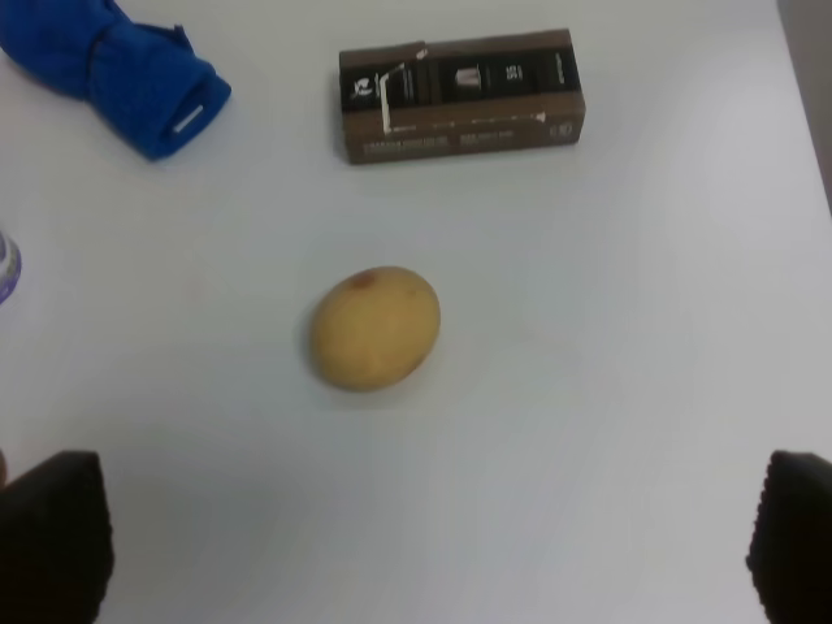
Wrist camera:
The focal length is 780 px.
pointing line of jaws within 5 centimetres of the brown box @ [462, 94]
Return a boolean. true
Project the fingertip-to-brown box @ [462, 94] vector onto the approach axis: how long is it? 39.0 centimetres
